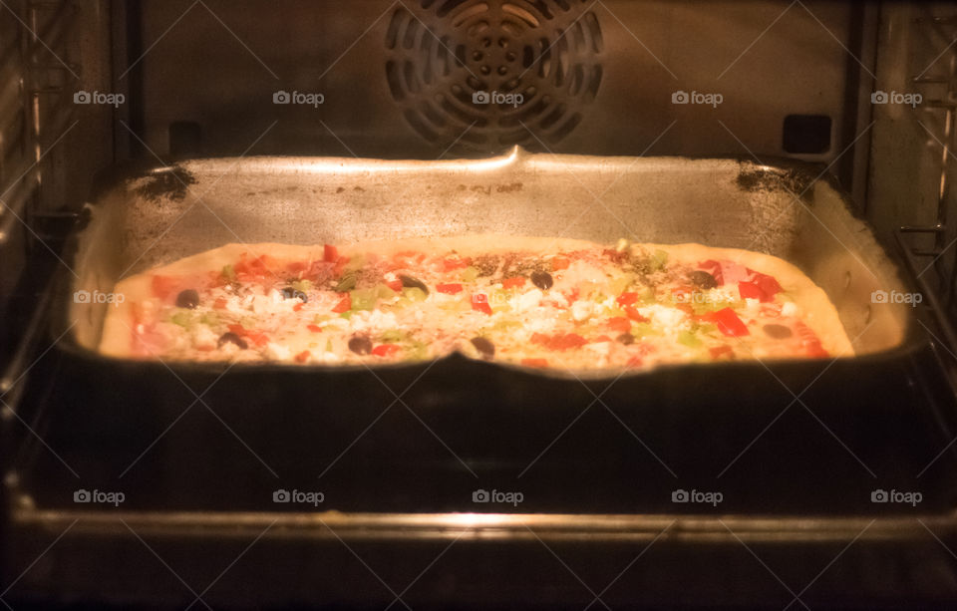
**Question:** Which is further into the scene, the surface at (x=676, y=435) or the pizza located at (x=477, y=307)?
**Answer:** The pizza located at (x=477, y=307)

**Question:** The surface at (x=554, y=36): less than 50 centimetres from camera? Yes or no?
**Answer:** No

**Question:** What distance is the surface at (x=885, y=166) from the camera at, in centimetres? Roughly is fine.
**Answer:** 75 centimetres

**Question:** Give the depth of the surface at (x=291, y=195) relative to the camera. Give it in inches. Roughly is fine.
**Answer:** 31 inches

